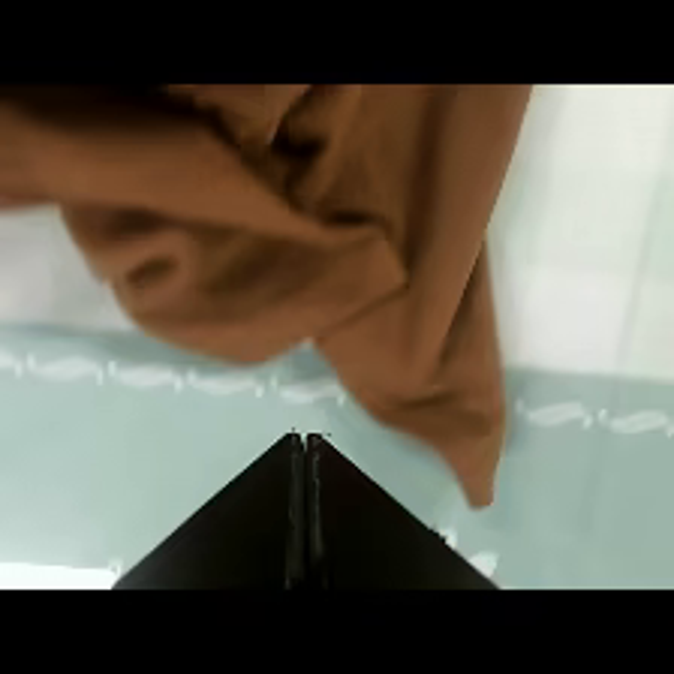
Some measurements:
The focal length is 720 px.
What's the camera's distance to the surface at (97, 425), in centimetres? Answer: about 31.7 cm
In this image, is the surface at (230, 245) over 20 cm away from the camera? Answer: yes
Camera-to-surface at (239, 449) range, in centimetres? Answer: about 31.6 cm
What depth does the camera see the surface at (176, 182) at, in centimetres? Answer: about 27.4 cm
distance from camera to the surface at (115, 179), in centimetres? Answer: about 27.5 cm
